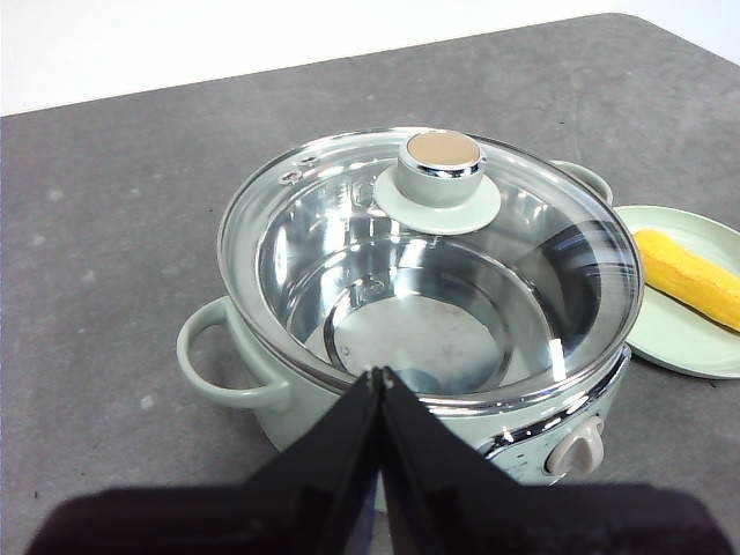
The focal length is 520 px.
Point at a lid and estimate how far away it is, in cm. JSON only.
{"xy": [494, 317], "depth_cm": 40.1}
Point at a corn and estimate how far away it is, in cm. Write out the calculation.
Location: (676, 272)
Endpoints: (677, 298), (701, 257)
Apparent size = √((701 - 677)² + (298 - 257)²) = 48 px
Actual size ≈ 4.0 cm
Distance = focal length · actual size / apparent size = 520 · 4.0 / 48 = 43.3 cm
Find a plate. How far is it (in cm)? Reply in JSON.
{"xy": [672, 335], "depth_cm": 43.6}
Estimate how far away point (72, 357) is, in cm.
41.3
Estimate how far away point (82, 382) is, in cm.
39.8
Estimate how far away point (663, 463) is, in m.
0.365
